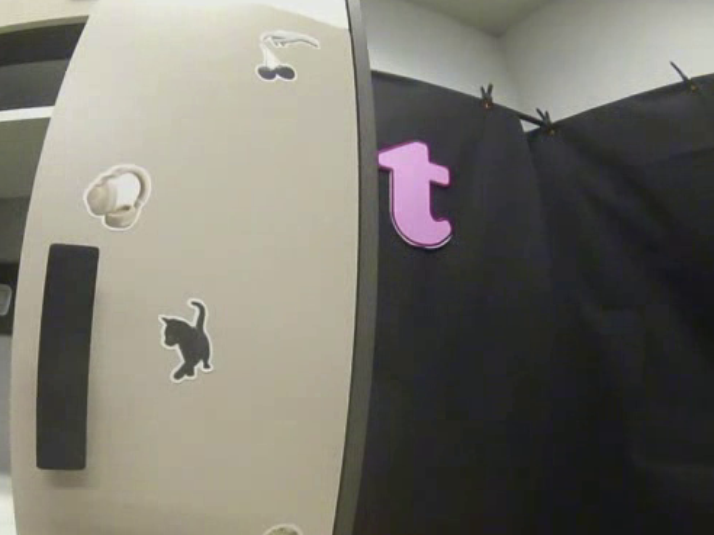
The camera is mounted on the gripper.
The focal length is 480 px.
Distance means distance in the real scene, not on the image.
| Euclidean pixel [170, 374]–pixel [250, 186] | 18.8 centimeters. |
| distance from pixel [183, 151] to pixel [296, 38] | 21.7 centimeters. |
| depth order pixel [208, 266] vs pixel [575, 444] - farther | Pixel [575, 444]. |
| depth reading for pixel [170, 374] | 31.4 centimeters. |
